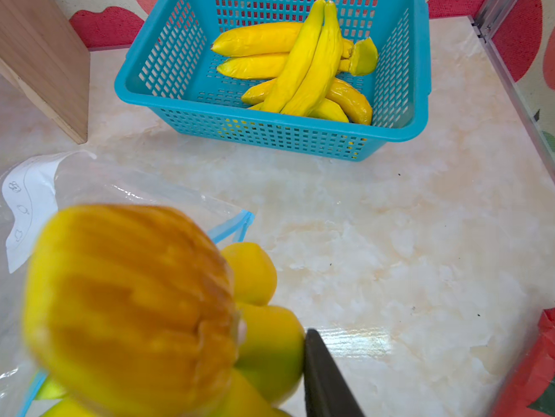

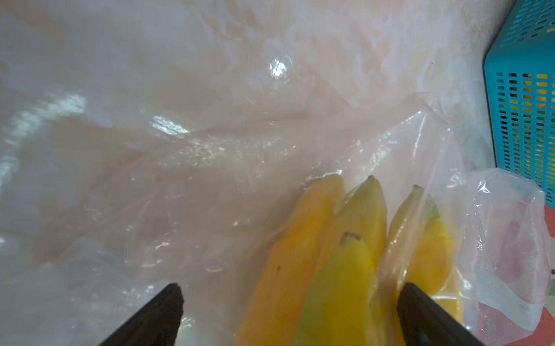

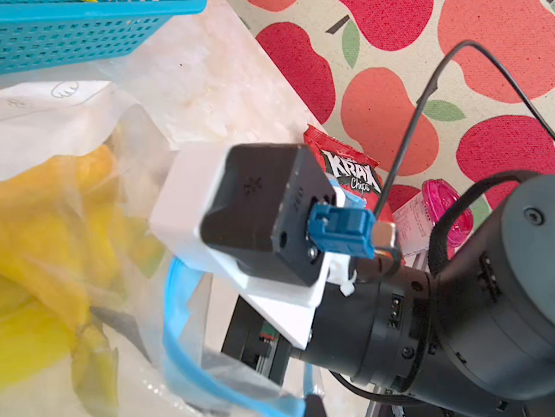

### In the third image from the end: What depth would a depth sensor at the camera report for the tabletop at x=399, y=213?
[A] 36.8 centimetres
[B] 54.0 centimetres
A

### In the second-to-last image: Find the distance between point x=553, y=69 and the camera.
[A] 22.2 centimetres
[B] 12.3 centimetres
A

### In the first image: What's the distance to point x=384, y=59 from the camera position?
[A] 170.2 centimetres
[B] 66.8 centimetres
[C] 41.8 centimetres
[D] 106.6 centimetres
C

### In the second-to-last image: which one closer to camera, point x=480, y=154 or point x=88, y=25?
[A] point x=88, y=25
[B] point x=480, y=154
A

